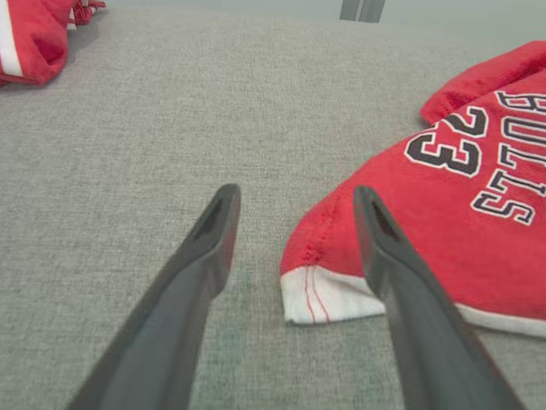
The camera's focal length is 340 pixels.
### Now find how far the point at 419,68 is from the point at 395,400. Report lengths in inches. Reply in plain English.
The point at 395,400 and the point at 419,68 sit about 9.2 inches from each other.

### The point at 419,68 nearer to the lens than the point at 420,369? Answer yes or no.
no

### What depth does the camera see the point at 395,400 at? Report lengths in inches. Reply in plain English.
From the look of it, the point at 395,400 is 4.6 inches from the camera.

### Distance of the point at 496,212 from camera < 3 inches? Answer yes or no.
no

### From where this photo was taken, how far away is the point at 162,206? Report lengths in inches. Reply in plain English.
The point at 162,206 sits 6.1 inches from the camera.

